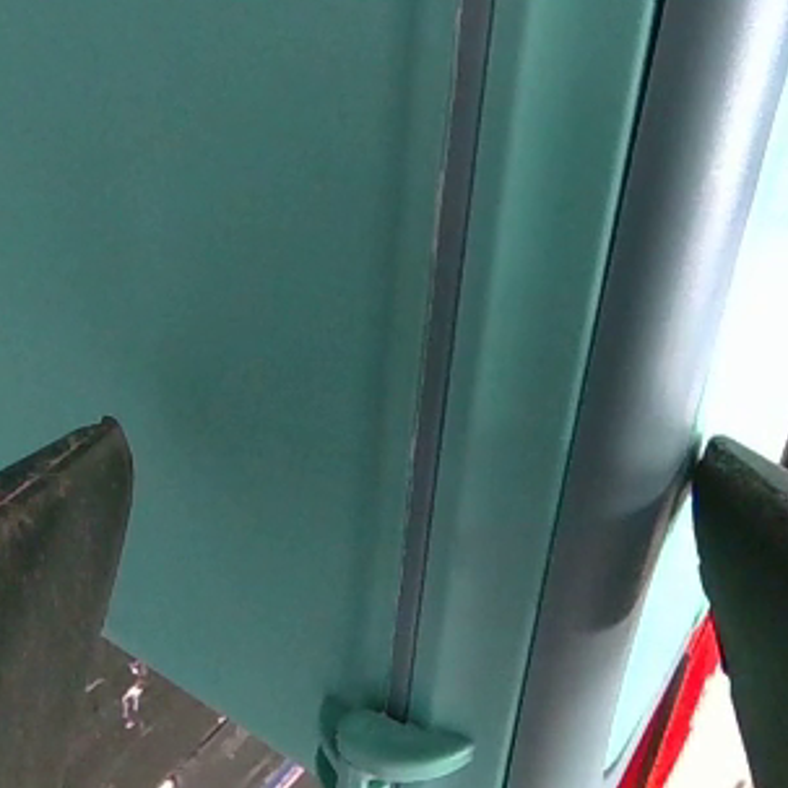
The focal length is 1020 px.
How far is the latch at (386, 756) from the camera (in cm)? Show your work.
Physical span ≈ 1.3 cm
Edges: (354, 711), (406, 783)
Span in the image = √((406 − 354)² + (783 − 711)²) = 89 px
Distance from the camera = focal length × physical span / span in the image = 1020 × 1.3 / 89 = 14.9 cm
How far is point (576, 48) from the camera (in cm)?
10.4
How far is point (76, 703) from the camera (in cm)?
12.8
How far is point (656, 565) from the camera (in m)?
0.136
